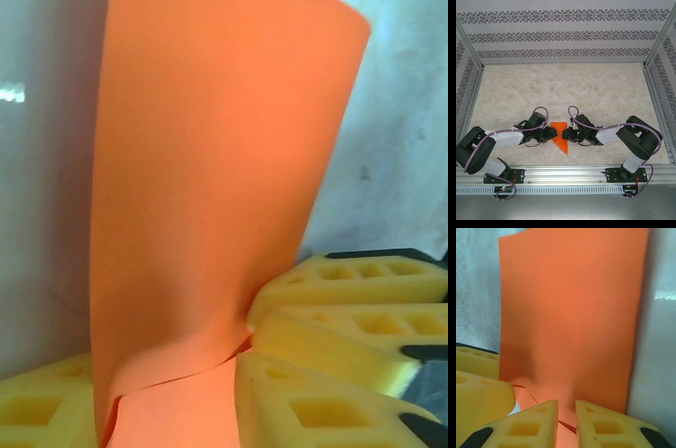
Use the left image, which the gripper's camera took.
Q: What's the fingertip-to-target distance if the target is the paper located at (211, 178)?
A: 4.7 cm
